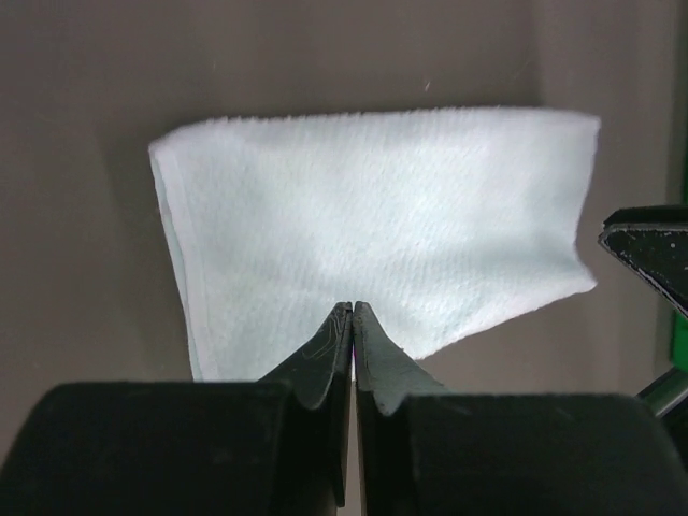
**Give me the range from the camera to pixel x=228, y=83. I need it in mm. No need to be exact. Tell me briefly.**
Pixel x=228, y=83 sits about 172 mm away.

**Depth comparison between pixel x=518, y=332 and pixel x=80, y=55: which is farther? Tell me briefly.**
That's pixel x=518, y=332.

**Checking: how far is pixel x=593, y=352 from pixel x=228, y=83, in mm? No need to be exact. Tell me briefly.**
About 341 mm, straight-line.

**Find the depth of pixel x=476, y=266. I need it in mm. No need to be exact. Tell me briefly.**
Looks like 230 mm.

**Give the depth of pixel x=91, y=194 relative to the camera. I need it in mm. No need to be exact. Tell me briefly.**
Approximately 156 mm.

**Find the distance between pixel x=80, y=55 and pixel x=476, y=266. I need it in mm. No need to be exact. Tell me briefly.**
They're about 200 mm apart.

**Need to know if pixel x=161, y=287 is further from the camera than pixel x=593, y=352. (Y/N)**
N

